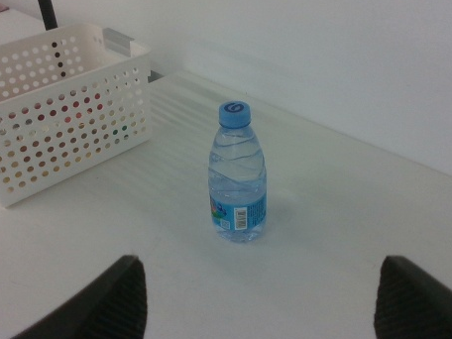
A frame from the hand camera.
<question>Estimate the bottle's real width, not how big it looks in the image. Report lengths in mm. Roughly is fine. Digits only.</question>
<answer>60</answer>
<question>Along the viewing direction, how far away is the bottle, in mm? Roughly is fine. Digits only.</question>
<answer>439</answer>
